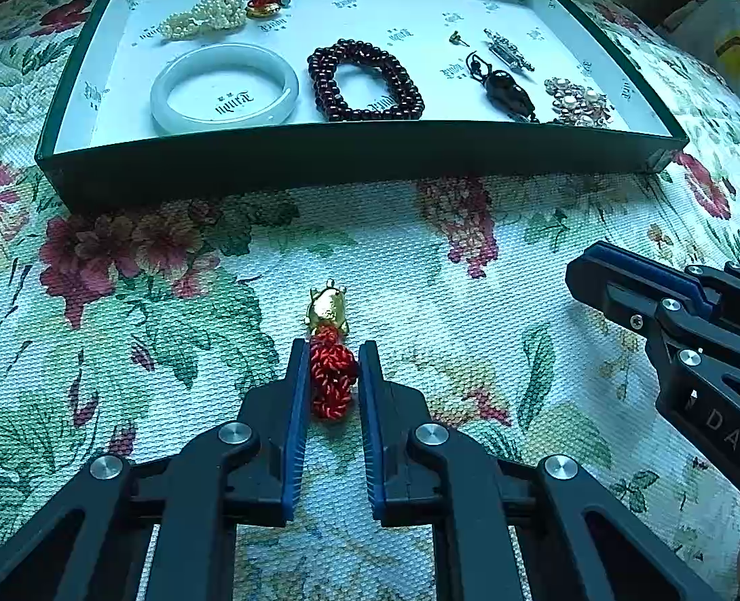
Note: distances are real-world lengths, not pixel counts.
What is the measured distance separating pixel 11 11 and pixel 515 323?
0.472 meters

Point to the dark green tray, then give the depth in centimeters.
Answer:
(349, 159), 14.8 centimeters

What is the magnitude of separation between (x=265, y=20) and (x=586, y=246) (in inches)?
8.60

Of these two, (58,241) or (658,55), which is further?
(658,55)

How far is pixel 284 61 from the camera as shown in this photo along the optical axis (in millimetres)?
174

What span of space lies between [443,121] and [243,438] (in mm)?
120

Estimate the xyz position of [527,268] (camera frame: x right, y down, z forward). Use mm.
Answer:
(66, -12, 166)

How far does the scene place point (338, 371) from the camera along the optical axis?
12.2 cm

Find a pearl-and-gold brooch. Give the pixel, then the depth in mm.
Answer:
(578, 102), 212 mm

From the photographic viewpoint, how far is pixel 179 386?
0.121 metres

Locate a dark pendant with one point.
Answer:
[506, 88]

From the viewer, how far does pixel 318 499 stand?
0.383 ft

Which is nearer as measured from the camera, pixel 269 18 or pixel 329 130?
pixel 329 130

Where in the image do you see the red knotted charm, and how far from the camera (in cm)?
(333, 380), 12.2 cm

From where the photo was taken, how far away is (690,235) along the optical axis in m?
0.205

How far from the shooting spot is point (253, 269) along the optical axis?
0.465ft

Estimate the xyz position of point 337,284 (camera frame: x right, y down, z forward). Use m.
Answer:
(-0.011, -0.005, 0.146)

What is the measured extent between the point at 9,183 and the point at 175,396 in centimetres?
12.9

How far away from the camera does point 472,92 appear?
0.675 feet

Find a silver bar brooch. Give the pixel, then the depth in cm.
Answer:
[507, 51], 22.3 cm

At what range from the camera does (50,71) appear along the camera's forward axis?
0.529 ft

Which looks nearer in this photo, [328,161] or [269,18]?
[328,161]

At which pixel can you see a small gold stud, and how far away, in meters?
(458, 39), 0.226 meters
